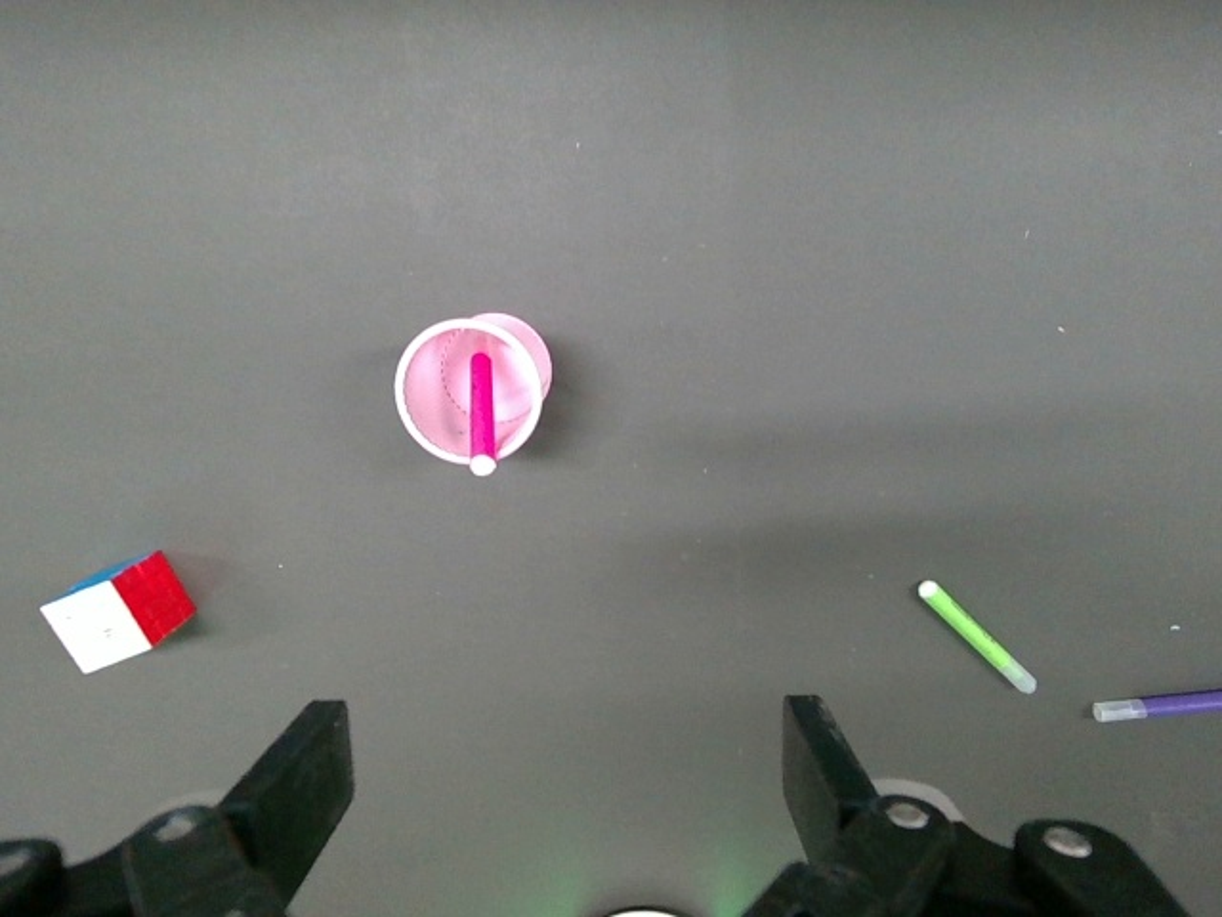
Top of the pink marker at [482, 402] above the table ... 11.6 centimetres
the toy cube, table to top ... 6.1 centimetres
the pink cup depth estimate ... 51.2 centimetres
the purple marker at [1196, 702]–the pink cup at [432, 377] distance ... 66.2 centimetres
